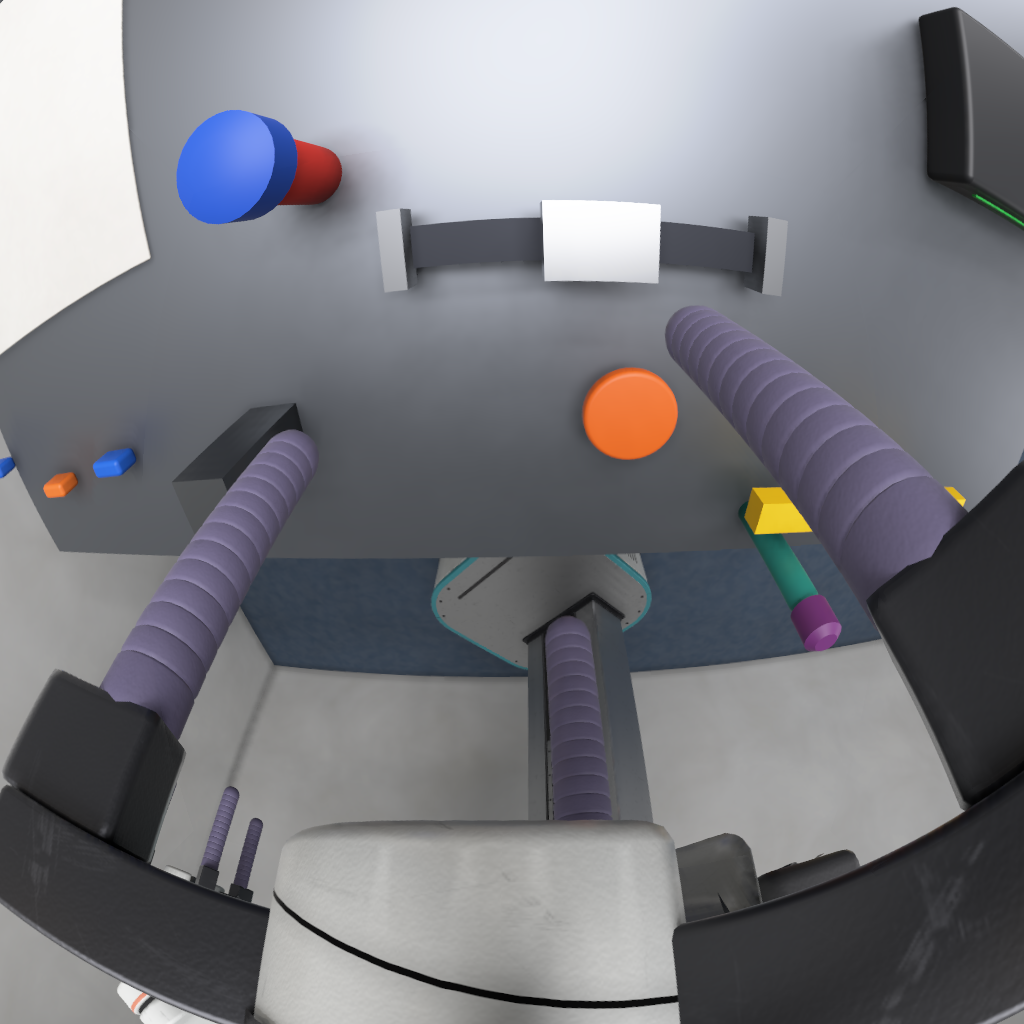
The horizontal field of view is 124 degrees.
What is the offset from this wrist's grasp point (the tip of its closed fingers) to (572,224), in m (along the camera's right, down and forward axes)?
(0.034, -0.159, 0.097)

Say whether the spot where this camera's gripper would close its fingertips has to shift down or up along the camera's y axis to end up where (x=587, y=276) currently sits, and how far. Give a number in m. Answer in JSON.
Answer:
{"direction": "up", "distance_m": 0.132}

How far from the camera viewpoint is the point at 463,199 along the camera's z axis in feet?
0.94

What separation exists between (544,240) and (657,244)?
2.68 inches

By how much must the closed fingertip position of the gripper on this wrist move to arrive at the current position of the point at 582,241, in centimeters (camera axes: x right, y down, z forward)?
(4.0, -15.0, 10.3)

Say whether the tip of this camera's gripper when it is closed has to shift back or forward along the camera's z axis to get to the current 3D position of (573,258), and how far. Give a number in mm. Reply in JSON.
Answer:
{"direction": "forward", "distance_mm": 109}

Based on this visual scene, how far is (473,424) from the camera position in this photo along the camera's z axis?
39.4cm

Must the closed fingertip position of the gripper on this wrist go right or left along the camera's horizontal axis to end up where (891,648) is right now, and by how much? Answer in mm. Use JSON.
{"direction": "right", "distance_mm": 34}

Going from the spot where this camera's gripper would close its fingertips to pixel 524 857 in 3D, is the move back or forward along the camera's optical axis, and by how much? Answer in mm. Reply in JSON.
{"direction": "back", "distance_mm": 108}

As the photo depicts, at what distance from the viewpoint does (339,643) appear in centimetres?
176.0

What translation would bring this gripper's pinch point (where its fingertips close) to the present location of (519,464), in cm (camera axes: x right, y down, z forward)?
(0.6, -3.3, 27.5)

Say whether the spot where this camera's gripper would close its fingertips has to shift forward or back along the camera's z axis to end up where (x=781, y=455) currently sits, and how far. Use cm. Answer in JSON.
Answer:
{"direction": "back", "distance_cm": 8.3}

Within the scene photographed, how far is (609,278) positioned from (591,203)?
0.157 ft

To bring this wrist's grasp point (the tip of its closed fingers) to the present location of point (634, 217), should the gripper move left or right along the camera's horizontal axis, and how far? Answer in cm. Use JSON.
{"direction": "right", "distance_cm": 7.1}

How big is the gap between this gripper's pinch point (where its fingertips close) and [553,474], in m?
0.28

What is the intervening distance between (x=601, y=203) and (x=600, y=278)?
47 millimetres

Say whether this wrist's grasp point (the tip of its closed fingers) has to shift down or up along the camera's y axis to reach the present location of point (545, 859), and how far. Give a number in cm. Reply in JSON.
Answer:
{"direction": "down", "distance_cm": 3.8}

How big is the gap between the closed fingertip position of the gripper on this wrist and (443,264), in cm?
22.1

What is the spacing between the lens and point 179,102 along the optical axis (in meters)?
0.21

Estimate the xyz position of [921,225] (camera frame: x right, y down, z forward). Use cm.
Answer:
(37.2, -26.0, 25.4)
